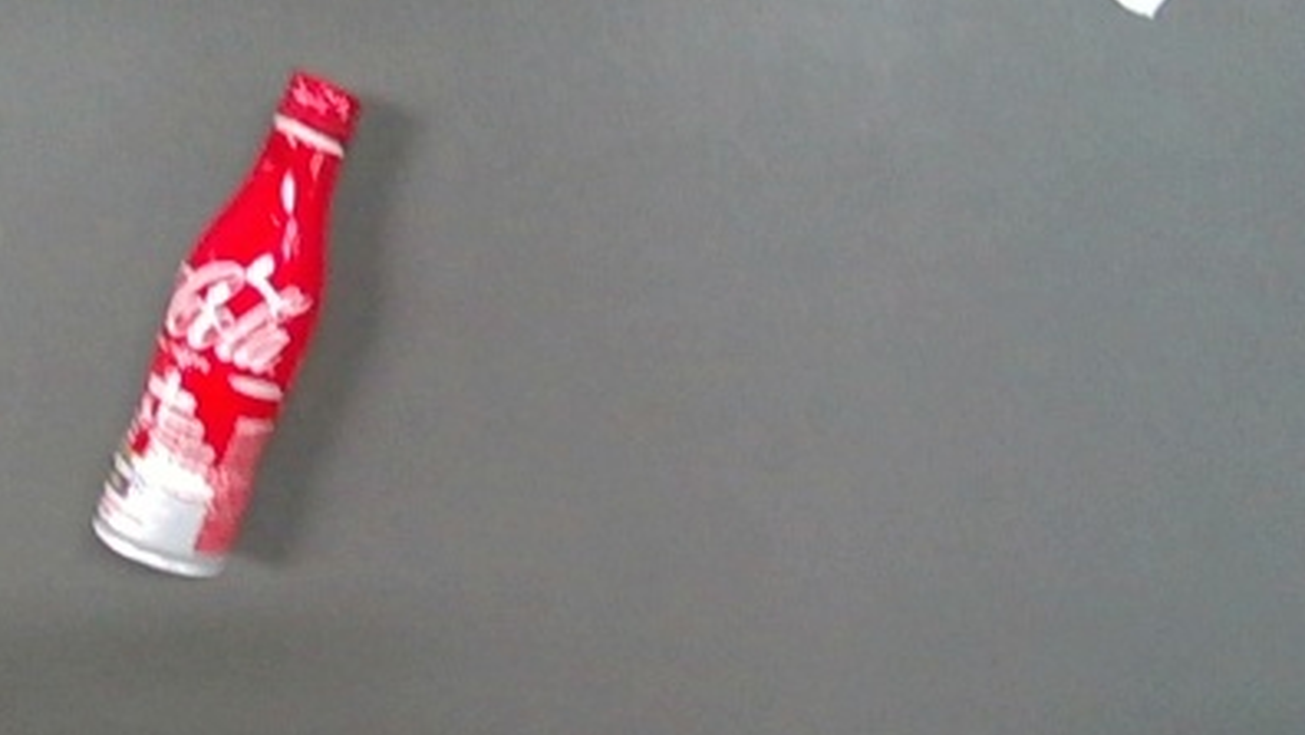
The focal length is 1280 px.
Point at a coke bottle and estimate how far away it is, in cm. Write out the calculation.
Location: (242, 318)
Opposite edges: (153, 566), (322, 81)
Apparent span = sqrt((322 - 153)^2 + (566 - 81)^2) = 514 px
Physical span ≈ 18.7 cm
Distance from the camera = focal length * physical span / apparent span = 1280 * 18.7 / 514 = 46.6 cm
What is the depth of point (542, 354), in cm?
50.1
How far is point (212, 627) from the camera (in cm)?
53.3
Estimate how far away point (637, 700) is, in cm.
53.2
